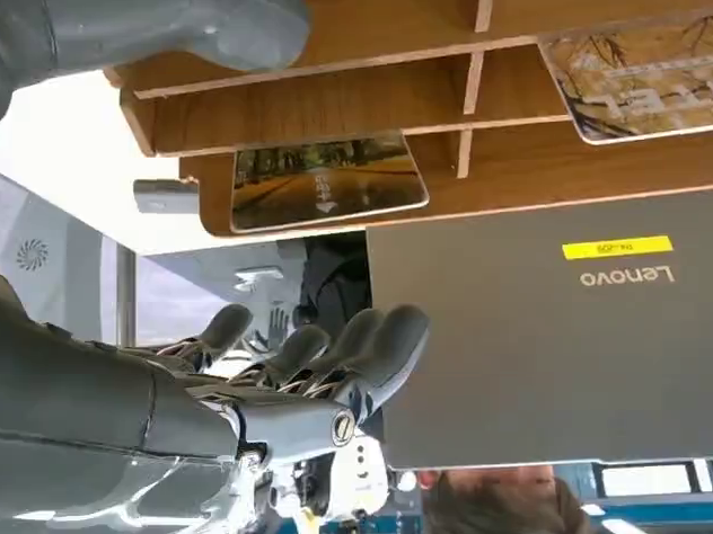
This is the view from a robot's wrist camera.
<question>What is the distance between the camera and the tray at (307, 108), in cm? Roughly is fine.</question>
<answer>It's roughly 15 centimeters from the lens.</answer>
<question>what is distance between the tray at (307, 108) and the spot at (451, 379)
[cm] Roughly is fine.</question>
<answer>Looks like 23 centimeters.</answer>
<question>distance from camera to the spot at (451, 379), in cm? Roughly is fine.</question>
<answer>I'd say 33 centimeters.</answer>
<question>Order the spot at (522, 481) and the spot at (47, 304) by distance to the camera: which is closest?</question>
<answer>The spot at (522, 481) is closest.</answer>
